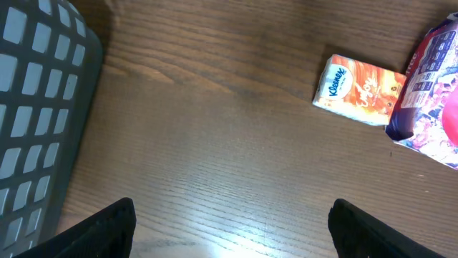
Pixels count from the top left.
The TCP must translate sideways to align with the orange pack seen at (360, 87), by 0.129 m right.
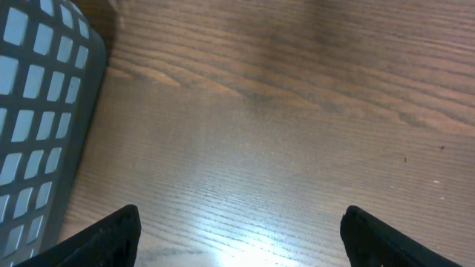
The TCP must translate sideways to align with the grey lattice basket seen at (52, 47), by 0.155 m left.
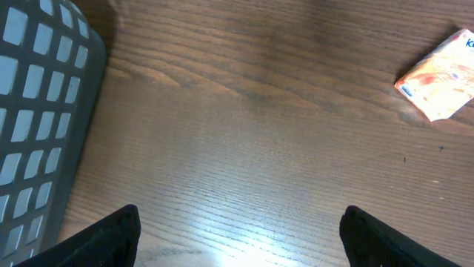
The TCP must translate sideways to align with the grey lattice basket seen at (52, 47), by 0.155 m left.
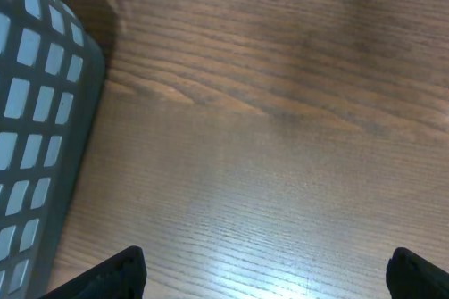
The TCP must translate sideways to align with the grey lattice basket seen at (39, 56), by 0.155 m left.
